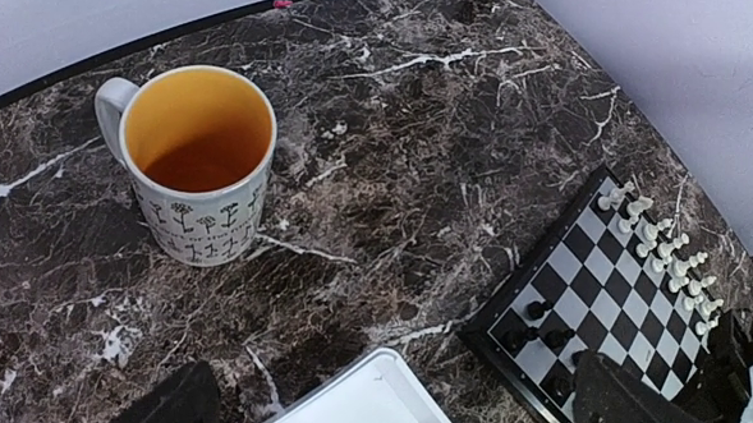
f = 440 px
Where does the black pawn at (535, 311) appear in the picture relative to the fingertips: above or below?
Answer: above
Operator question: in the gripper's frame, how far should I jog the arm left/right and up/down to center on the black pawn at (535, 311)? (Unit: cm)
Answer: right 12.0 cm and down 16.7 cm
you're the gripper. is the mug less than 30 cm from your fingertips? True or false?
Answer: true
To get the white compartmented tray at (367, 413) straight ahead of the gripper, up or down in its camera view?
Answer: down
